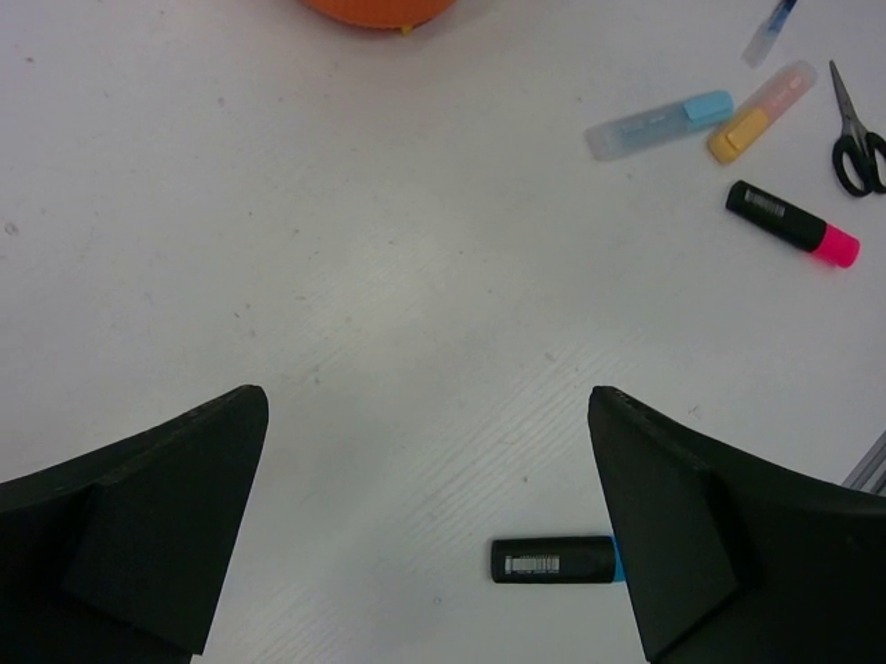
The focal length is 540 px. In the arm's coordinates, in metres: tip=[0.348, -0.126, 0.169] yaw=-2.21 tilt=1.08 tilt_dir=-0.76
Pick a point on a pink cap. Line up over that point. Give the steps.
Pink cap: pixel (838, 248)
Going straight down, the gripper lands at: (372, 419)
Gap right in the picture ≈ 0.335 m
Gap up in the picture ≈ 0.123 m
Picture right, in the arm's axes = (cos(yaw), sin(yaw)) = (cos(-2.21), sin(-2.21)) = (-0.597, -0.803)
Picture up, in the arm's axes = (-sin(yaw), cos(yaw)) = (0.803, -0.597)
Move = gap right × picture right + gap up × picture up = 0.335 × (-0.597, -0.803) + 0.123 × (0.803, -0.597) = (-0.101, -0.342) m
Target = tip + move = (0.348, -0.126) + (-0.101, -0.342) = (0.247, -0.468) m
Length of the move = √((-0.101)² + (-0.342)²) = 0.357 m
Lined up already (within 0.02 m)? 0.357 ≥ 0.02, so no
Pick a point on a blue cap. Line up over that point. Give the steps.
Blue cap: pixel (709, 109)
Going straight down, the gripper lands at: (372, 419)
Gap right in the picture ≈ 0.232 m
Gap up in the picture ≈ 0.217 m
Picture right, in the arm's axes = (cos(yaw), sin(yaw)) = (cos(-2.21), sin(-2.21)) = (-0.597, -0.803)
Picture up, in the arm's axes = (-sin(yaw), cos(yaw)) = (0.803, -0.597)
Move = gap right × picture right + gap up × picture up = 0.232 × (-0.597, -0.803) + 0.217 × (0.803, -0.597) = (0.036, -0.316) m
Target = tip + move = (0.348, -0.126) + (0.036, -0.316) = (0.384, -0.442) m
Length of the move = √(0.036² + (-0.316)²) = 0.318 m
Lined up already (within 0.02 m)? 0.318 ≥ 0.02, so no
